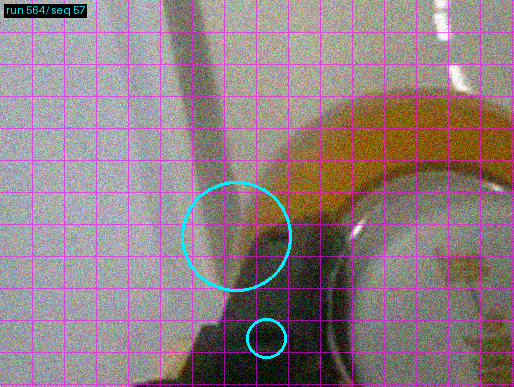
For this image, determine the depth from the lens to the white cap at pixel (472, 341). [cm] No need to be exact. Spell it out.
nine centimetres

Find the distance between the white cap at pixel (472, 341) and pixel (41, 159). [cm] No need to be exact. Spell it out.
twenty-six centimetres

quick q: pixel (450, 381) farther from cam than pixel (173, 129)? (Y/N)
N

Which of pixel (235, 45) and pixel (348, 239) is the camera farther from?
pixel (235, 45)

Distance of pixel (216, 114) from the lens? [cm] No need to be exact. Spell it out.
thirty-two centimetres

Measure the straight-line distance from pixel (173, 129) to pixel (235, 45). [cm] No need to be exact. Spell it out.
four centimetres

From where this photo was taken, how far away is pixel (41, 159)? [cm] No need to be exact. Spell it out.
thirty-two centimetres

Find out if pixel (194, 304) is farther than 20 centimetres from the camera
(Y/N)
Y

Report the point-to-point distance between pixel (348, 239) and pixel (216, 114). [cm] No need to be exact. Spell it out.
twenty-three centimetres

